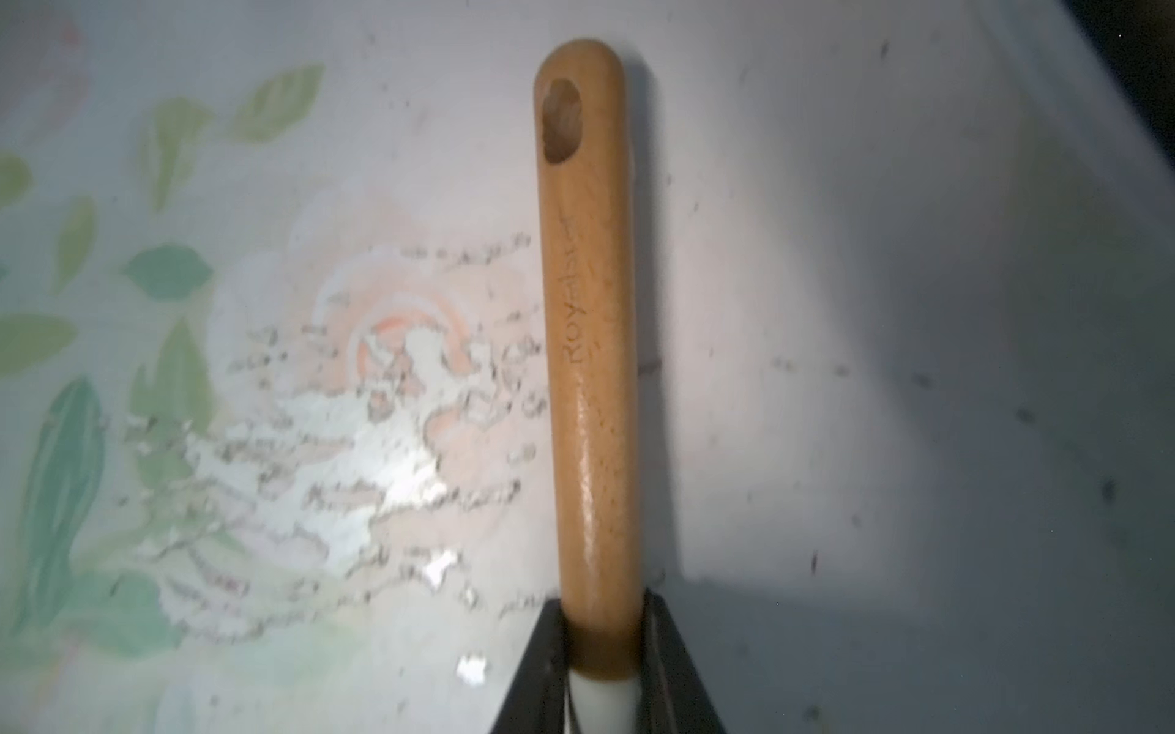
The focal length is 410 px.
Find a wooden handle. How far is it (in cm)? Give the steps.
Pixel: (581, 108)
Endpoints: (547, 362), (635, 358)
Size in the image = √((635 - 547)² + (362 - 358)²) = 88 px
Real size ≈ 1.8 cm
Distance from the camera = focal length × real size / size in the image = 410 × 1.8 / 88 = 8.4 cm
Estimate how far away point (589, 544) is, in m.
0.080
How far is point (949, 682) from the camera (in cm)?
8.9
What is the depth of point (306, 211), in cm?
10.8
